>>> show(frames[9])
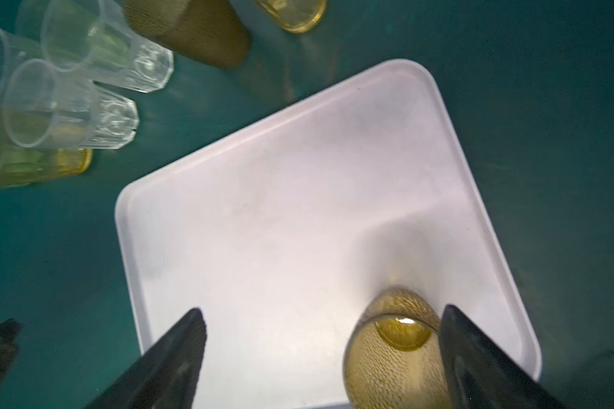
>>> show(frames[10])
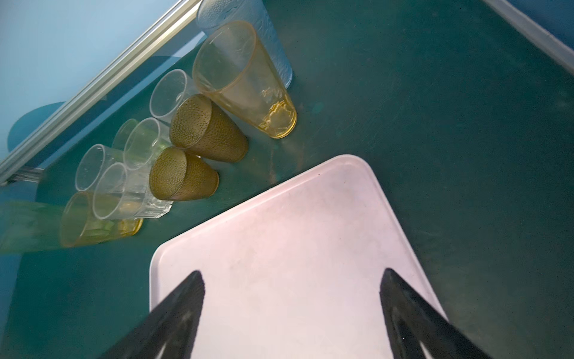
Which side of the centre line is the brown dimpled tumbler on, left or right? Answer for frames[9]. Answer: left
